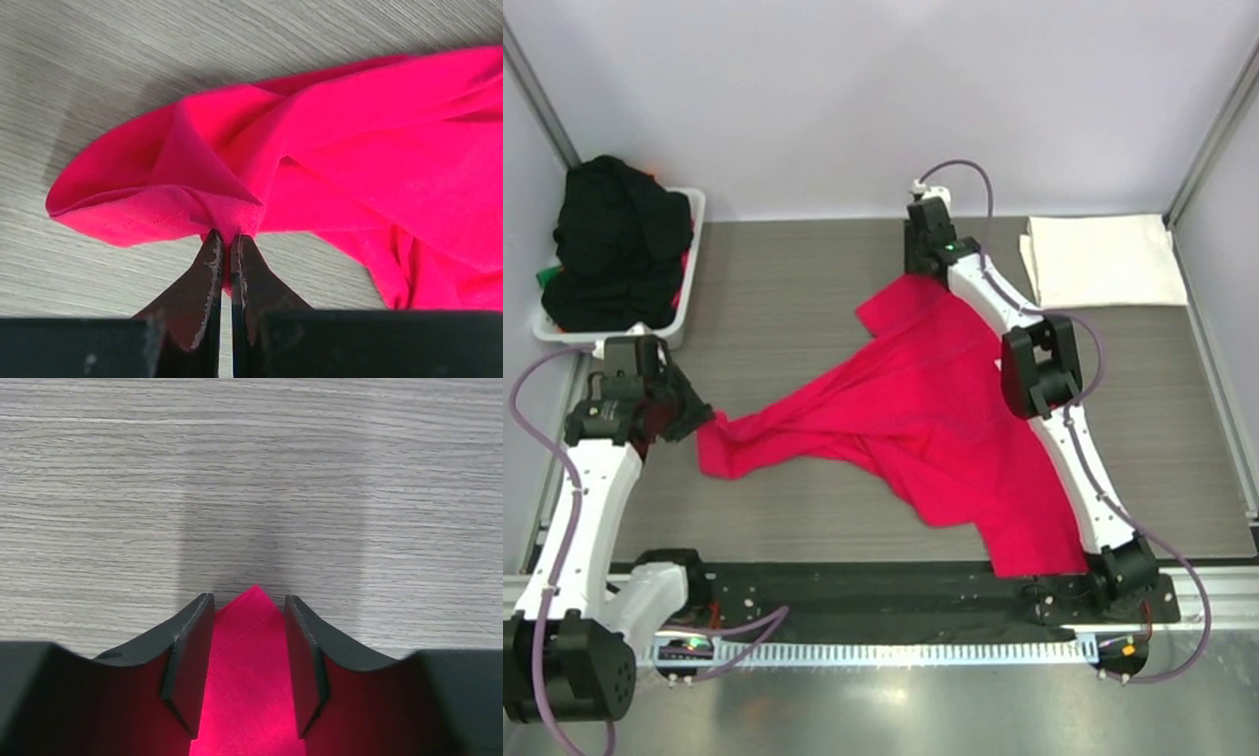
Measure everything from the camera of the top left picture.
Quick one: depth of the red cloth seen at (x=413, y=155)?
Answer:
Estimated at 321 mm.
closest to cam between the spot at pixel (x=66, y=254) and the spot at pixel (x=491, y=157)?
Answer:
The spot at pixel (x=66, y=254) is closer.
Compute the depth of the spot at pixel (x=138, y=163) in camera coordinates.
Answer:
244 mm.
Give me the depth of the spot at pixel (x=75, y=105).
Answer:
It's about 238 mm away.
farther from camera: the spot at pixel (x=487, y=273) than the spot at pixel (x=224, y=49)?
Answer:
Yes.
How far into the scene is the spot at pixel (x=107, y=58), counting from the camera?
Answer:
It's 237 mm away.
What is the distance between the red cloth seen at (x=413, y=155) and the spot at pixel (x=224, y=49), measured point to point?
Answer:
approx 153 mm
